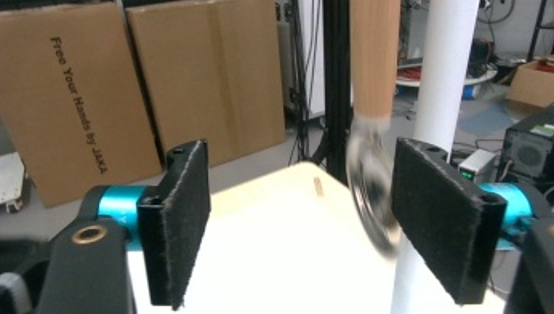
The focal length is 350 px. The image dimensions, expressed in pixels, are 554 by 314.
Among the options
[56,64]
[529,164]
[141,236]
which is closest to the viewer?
[141,236]

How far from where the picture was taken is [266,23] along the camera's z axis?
1.949m

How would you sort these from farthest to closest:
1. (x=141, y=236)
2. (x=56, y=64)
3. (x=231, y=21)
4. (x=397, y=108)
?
(x=397, y=108) > (x=231, y=21) > (x=56, y=64) > (x=141, y=236)

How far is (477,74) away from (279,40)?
5.913 feet

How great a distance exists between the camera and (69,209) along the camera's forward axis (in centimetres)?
182.7

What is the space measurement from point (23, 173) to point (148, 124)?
0.877 metres

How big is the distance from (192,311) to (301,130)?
3.576ft

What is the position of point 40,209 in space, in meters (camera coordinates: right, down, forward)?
(-1.285, 0.283, 1.843)

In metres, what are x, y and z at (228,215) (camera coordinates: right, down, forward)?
(-0.084, 0.099, 0.594)

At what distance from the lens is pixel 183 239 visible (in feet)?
0.252

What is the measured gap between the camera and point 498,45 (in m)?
3.155

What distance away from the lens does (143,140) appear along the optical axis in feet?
6.379

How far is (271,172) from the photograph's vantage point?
2048mm

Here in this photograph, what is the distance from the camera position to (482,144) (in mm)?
2121

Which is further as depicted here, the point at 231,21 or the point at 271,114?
the point at 271,114

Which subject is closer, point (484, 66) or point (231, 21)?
point (231, 21)

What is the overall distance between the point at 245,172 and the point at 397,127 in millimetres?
1107

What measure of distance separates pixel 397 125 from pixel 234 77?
3.955ft

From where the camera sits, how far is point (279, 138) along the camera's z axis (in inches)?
91.42

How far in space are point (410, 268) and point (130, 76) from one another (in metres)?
1.832

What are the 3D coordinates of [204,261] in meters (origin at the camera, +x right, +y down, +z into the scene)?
(-0.106, 0.152, 0.503)

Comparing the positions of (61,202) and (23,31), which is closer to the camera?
(23,31)

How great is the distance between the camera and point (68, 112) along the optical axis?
169.2 cm
